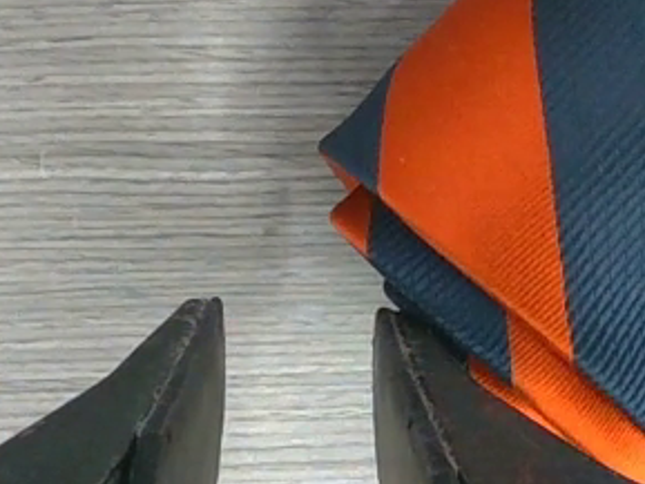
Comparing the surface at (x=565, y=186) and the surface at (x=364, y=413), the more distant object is the surface at (x=364, y=413).
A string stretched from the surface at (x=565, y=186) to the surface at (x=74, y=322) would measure 100 mm.
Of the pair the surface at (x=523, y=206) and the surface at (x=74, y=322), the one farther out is the surface at (x=74, y=322).
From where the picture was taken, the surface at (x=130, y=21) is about 168 mm away.
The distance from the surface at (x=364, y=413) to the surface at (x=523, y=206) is 83 mm.
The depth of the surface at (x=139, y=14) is 168 mm.
